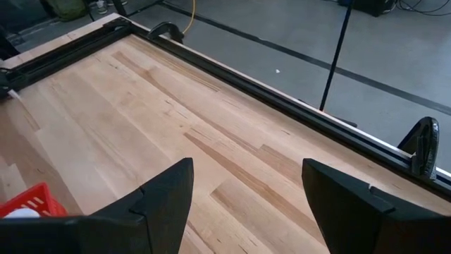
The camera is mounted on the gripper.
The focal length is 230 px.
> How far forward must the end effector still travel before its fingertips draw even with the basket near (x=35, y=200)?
13.3 cm
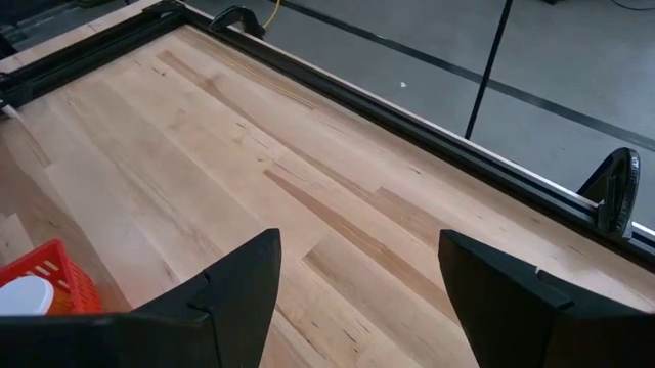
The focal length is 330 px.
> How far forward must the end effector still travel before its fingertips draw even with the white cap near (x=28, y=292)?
10.1 cm
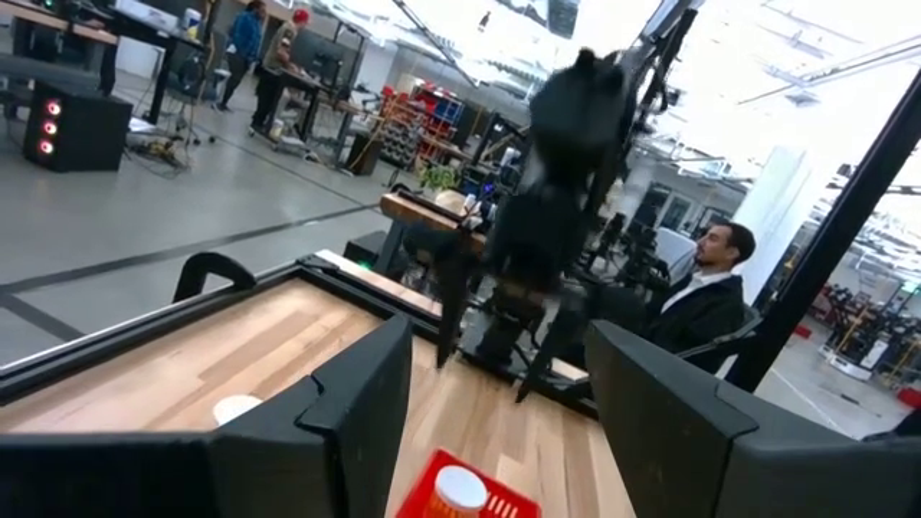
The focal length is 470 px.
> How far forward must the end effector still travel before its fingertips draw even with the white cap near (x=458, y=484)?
21.2 cm
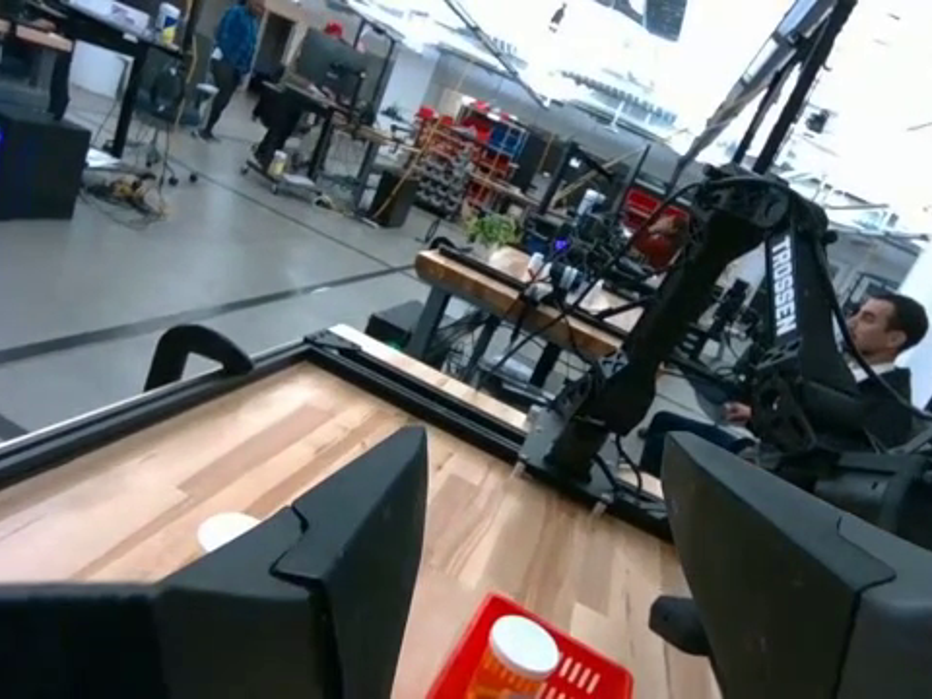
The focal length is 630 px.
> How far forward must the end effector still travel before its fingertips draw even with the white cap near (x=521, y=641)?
21.4 cm
